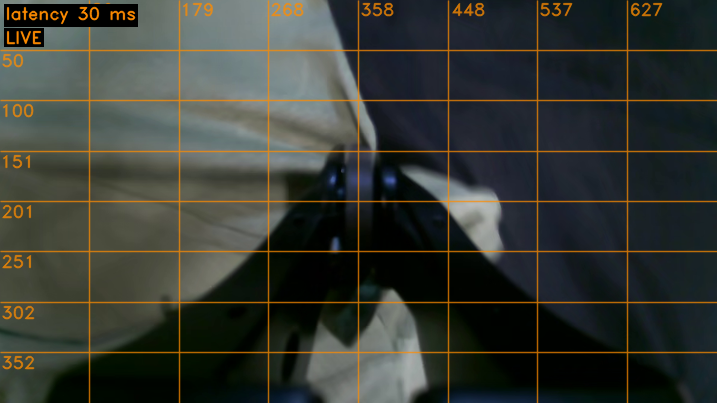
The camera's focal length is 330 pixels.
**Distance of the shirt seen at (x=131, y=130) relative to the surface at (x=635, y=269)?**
28.0 cm

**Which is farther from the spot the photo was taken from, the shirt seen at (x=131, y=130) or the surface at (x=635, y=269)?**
the surface at (x=635, y=269)

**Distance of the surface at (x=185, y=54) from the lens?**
14.7 cm

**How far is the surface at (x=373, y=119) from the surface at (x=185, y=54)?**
8.9 cm

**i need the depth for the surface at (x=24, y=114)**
14.6 cm

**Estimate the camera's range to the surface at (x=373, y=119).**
16.2 cm

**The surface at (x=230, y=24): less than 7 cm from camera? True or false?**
false

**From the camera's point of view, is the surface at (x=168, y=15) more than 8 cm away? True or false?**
true

